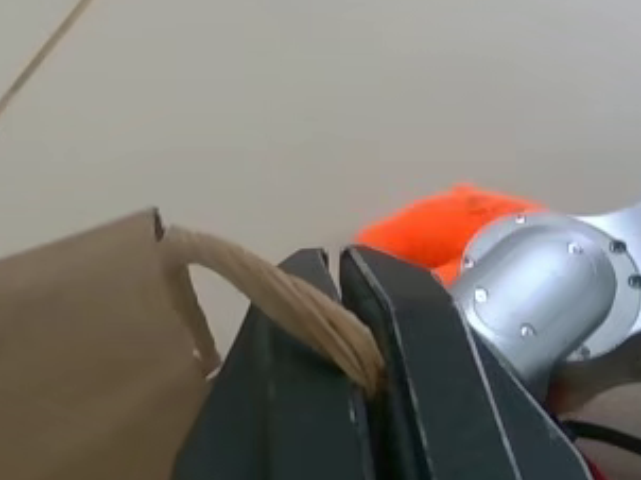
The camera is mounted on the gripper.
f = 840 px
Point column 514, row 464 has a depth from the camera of 6 centimetres.
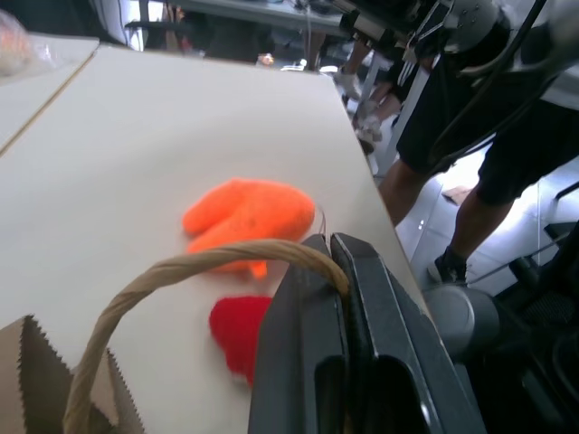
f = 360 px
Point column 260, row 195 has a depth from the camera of 31 centimetres.
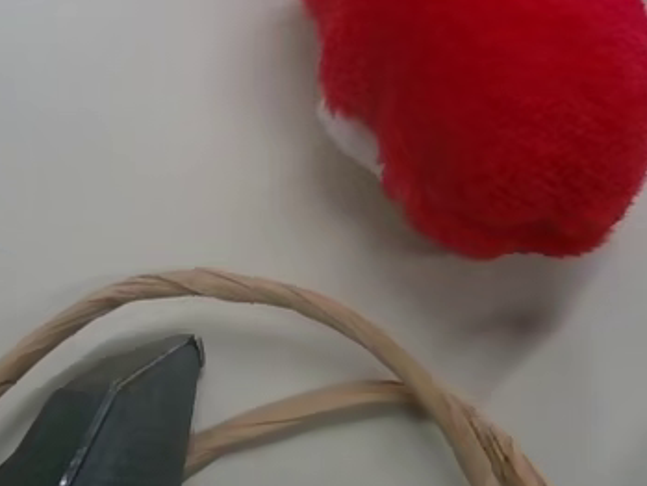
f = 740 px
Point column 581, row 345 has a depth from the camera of 13 centimetres.
